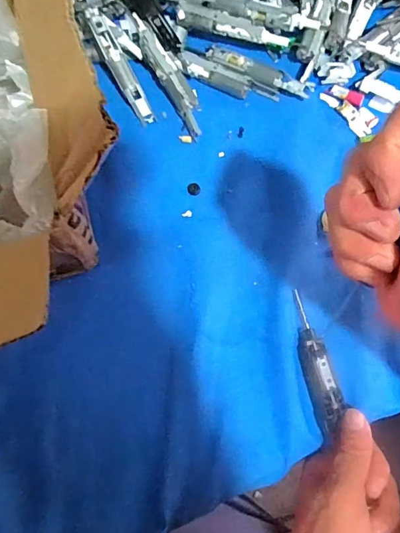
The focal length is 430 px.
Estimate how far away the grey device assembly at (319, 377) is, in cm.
32.7
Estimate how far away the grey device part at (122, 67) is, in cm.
38.6
